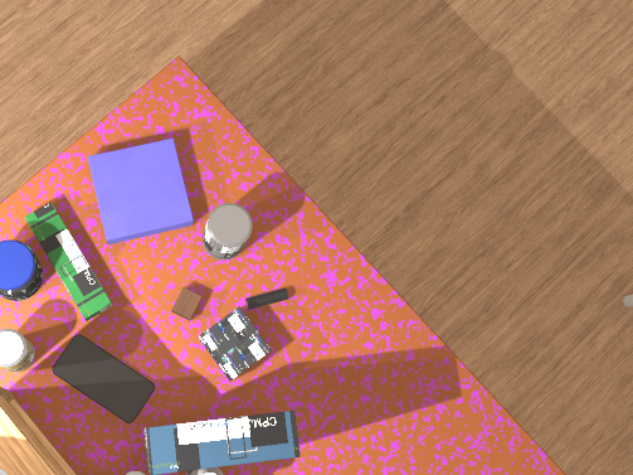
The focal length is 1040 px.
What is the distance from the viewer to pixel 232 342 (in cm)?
154.6

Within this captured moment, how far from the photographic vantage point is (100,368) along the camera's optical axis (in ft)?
5.084

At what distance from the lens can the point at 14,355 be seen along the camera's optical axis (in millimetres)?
1410

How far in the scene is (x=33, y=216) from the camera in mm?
1547

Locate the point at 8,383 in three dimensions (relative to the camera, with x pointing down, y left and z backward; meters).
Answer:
(0.218, 0.460, -1.530)

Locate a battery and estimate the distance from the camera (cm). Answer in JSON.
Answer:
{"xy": [267, 299], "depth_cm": 160.3}

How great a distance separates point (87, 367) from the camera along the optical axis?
1547mm

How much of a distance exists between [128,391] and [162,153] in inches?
14.43

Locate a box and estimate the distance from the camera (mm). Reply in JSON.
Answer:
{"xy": [222, 442], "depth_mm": 1298}

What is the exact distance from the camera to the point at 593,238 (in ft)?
8.544

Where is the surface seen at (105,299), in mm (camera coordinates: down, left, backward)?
(93, 317, -1542)

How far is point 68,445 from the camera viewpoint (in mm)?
1529

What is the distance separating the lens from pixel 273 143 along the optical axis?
8.235ft
